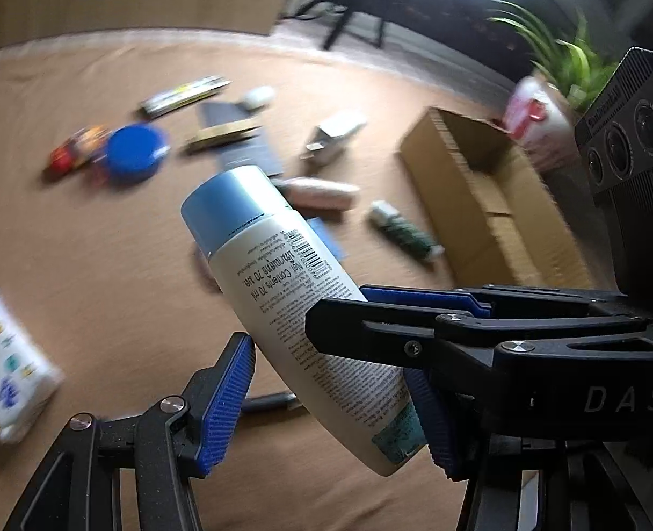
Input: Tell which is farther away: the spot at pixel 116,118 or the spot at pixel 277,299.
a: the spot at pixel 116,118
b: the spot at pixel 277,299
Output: a
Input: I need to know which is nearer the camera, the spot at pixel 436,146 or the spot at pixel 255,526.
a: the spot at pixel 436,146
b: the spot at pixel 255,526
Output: b
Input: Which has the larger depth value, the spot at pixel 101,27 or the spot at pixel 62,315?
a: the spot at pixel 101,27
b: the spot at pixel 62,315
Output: a
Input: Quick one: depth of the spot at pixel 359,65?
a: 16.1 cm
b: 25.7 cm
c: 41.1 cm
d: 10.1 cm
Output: c
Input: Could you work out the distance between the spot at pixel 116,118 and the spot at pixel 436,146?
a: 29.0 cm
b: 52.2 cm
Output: a
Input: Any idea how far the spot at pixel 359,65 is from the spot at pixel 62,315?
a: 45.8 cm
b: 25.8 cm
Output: a
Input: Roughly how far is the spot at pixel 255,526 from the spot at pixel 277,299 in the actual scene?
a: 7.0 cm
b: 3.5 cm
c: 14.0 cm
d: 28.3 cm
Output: c
